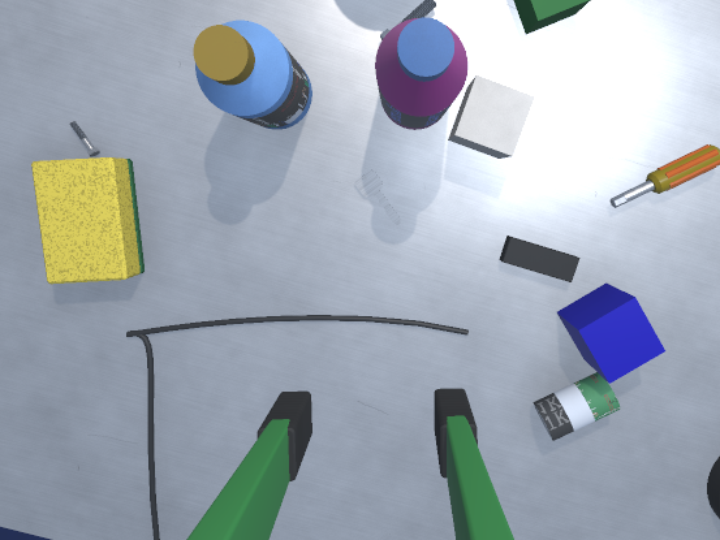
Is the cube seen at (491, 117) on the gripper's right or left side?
Right.
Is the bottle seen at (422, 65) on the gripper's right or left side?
Right.
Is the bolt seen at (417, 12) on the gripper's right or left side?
Right.
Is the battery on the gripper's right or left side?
Right.
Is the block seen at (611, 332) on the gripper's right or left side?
Right.
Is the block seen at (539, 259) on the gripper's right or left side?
Right.
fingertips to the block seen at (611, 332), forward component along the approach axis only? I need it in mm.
Approximately 202 millimeters.
